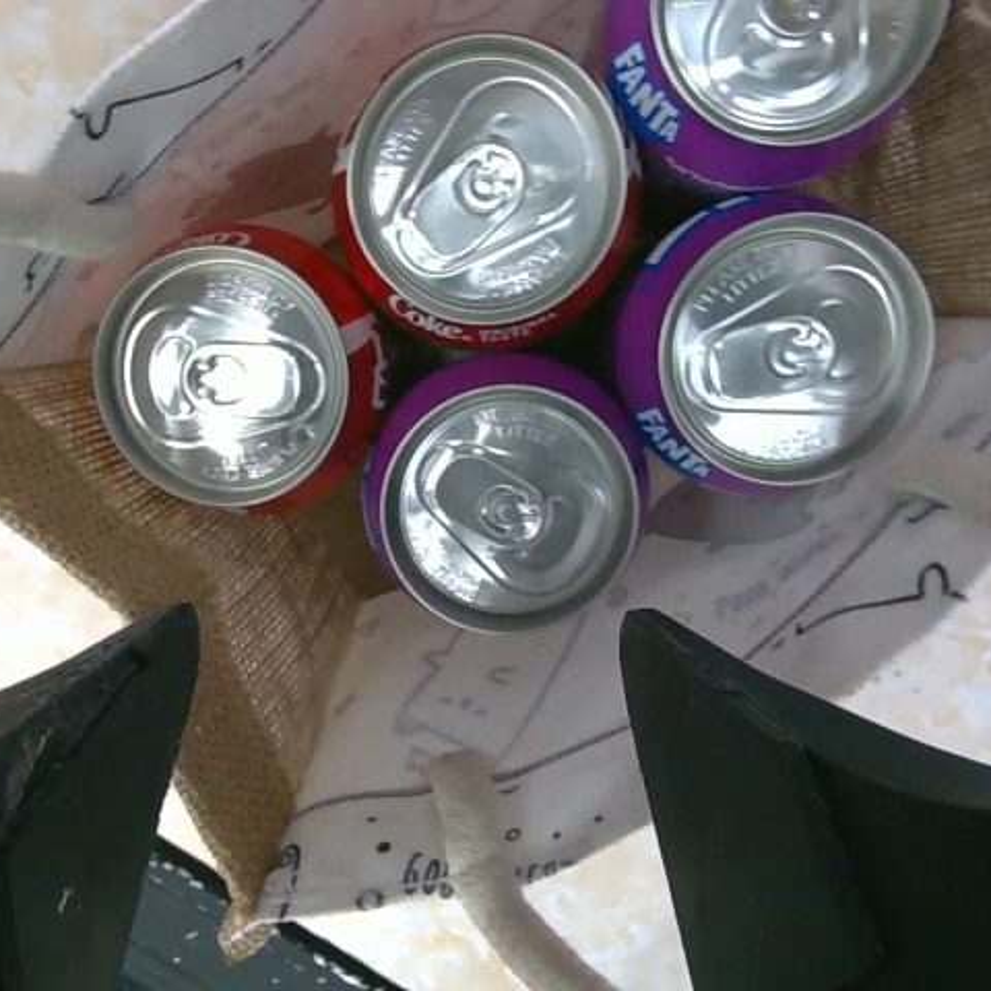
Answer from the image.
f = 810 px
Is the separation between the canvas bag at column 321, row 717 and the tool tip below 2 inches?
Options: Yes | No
No
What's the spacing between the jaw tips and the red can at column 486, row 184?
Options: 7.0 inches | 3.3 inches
3.3 inches
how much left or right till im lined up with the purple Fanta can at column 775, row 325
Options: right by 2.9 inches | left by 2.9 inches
right by 2.9 inches
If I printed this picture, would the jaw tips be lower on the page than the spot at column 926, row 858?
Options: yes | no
no
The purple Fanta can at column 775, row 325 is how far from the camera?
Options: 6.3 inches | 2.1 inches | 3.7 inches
6.3 inches
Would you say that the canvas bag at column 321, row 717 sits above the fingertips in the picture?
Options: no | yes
no
